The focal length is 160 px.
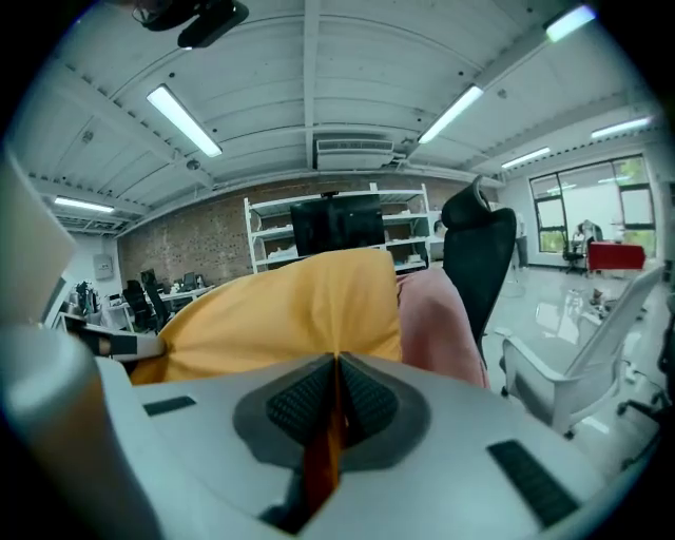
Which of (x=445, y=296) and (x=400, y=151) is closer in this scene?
(x=445, y=296)

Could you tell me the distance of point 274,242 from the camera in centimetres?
280.8

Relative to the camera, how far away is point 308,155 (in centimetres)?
234.1

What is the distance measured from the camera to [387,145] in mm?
2181

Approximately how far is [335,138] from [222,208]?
8.002ft

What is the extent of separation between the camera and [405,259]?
3123 millimetres

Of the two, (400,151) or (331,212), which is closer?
(331,212)

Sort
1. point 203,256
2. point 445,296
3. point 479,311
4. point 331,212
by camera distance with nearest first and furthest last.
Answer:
point 445,296 < point 479,311 < point 331,212 < point 203,256

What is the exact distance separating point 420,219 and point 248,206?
2.988 meters

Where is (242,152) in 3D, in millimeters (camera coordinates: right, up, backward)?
(-1594, 1989, -2027)

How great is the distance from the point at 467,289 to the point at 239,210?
343.7 centimetres

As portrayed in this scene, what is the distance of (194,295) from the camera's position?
204.7 centimetres

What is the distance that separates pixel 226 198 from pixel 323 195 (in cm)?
207.2

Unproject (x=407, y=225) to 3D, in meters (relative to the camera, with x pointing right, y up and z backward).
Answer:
(1.459, 0.995, -3.127)

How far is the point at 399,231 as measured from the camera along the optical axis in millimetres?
3109

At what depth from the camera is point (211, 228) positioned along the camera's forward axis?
101.62 inches

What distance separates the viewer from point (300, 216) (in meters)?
2.023

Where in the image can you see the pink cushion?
(444, 316)
